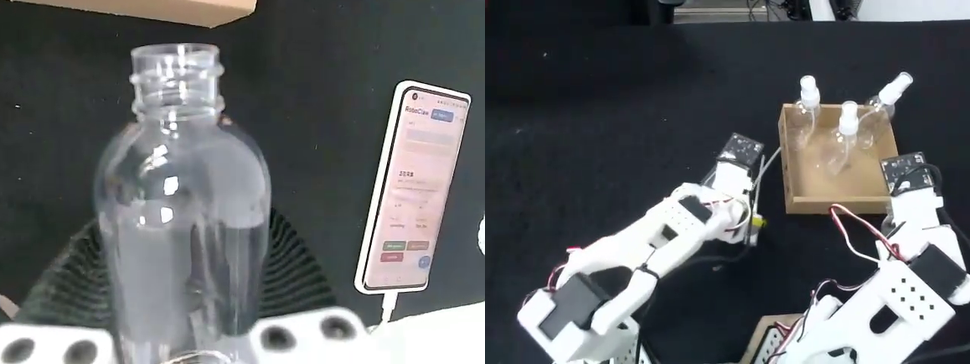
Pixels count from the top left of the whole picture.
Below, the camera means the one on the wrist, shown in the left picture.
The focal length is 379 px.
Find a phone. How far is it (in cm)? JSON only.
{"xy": [414, 189], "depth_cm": 28.8}
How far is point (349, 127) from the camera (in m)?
0.260
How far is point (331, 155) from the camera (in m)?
0.259
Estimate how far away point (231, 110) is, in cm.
22.9
